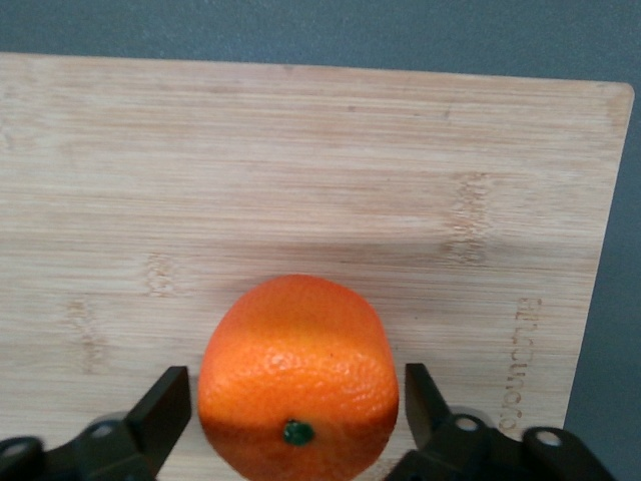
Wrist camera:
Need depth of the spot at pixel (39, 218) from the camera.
6.1 inches
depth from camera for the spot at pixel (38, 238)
6.1 inches
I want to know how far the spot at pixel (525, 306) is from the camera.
6.3 inches
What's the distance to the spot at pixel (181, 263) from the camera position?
6.2 inches
